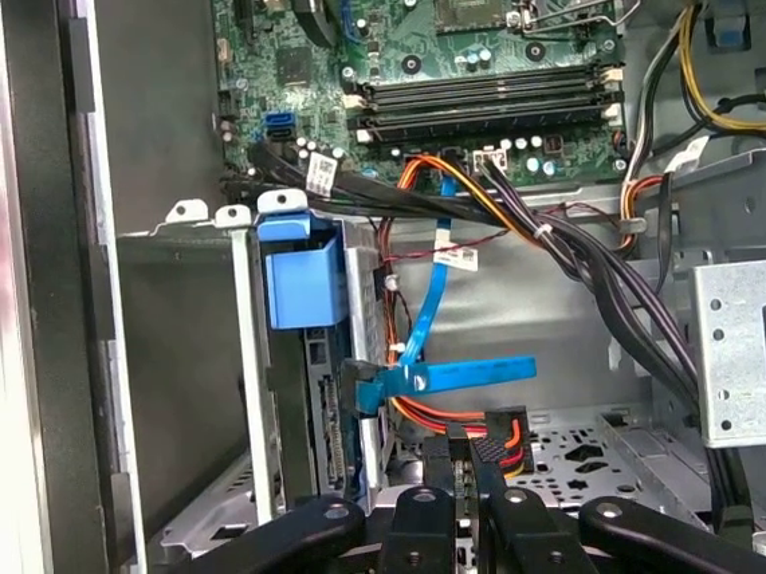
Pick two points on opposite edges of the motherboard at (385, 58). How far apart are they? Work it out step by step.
Physical size ≈ 24.4 cm
Edge pixels: (217, 58), (621, 58)
Size in pixels = 621 - 217 = 404 px
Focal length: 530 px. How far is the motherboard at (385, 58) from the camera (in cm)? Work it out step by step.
Distance = focal length · physical size / size in pixels = 530 · 24.4 / 404 = 32.0 cm
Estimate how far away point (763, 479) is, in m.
0.198
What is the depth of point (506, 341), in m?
0.337
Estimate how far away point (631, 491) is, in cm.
23.5
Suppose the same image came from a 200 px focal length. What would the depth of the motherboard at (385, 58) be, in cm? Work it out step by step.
Distance = focal length · physical size / size in pixels = 200 · 24.4 / 404 = 12.1 cm
